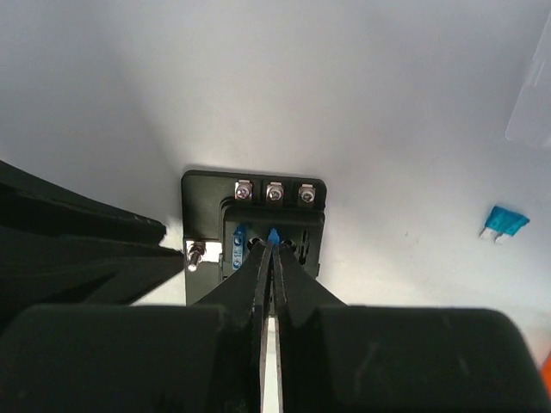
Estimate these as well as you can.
In this picture, how far from the camera is the loose blue fuse at [504, 222]? (in centimeters) Roughly is fine. Answer: about 17 centimetres
depth from camera for the small blue fuse at [274, 234]
(in centimeters) Roughly is fine. Answer: about 15 centimetres
Is pixel [460, 151] at less than 7 centimetres from the camera? True or false? Answer: false
